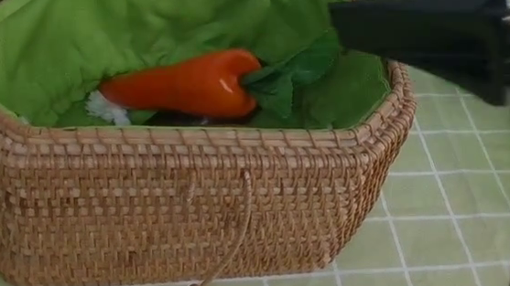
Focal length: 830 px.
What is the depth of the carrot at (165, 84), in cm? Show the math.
Real span: about 9.5 cm
Edges: (101, 84), (242, 84)
Span in pixels = 242 - 101 = 141 px
Distance = focal length * real span / span in pixels = 830 * 9.5 / 141 = 55.9 cm
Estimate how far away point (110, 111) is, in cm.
53.3
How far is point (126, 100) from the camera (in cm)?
53.7
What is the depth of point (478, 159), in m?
0.62
